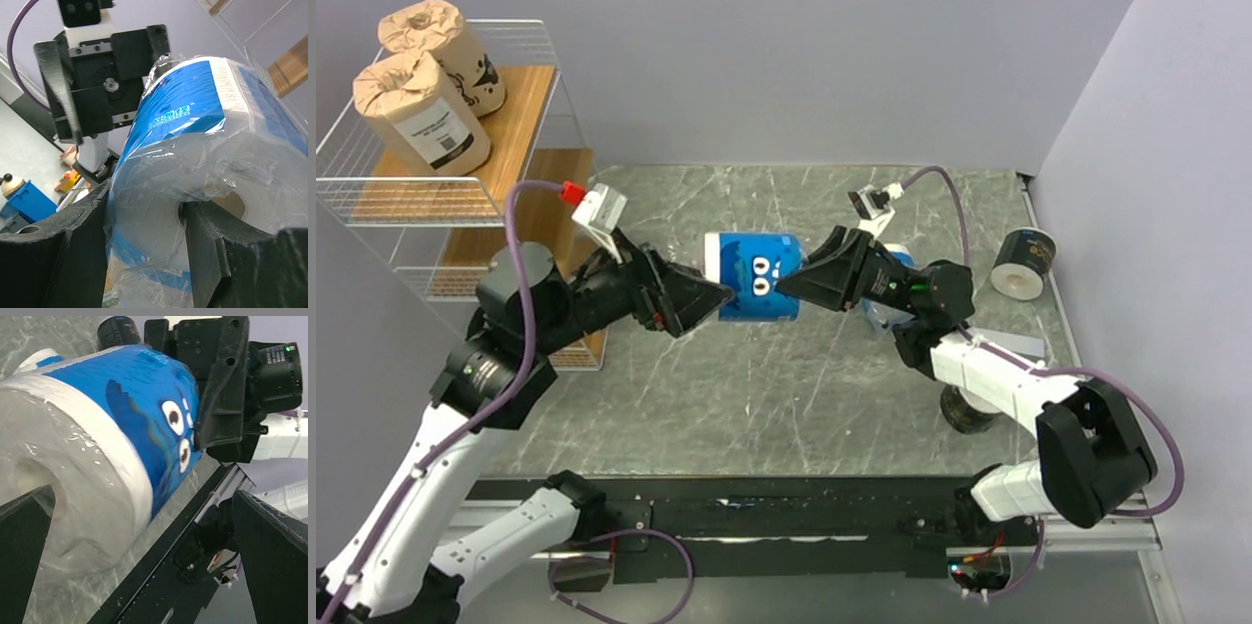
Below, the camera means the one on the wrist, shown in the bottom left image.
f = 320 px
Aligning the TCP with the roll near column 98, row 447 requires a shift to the left.
